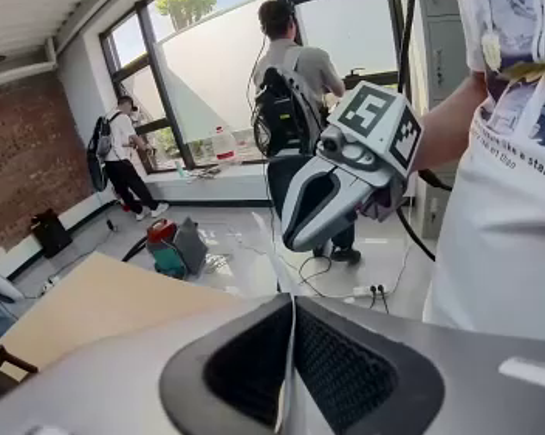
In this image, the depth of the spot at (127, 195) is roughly 2.96 m.
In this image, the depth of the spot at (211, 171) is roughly 2.60 m.
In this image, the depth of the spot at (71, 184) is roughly 3.16 m.
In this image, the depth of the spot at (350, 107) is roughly 0.22 m.
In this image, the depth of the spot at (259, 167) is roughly 2.39 m.
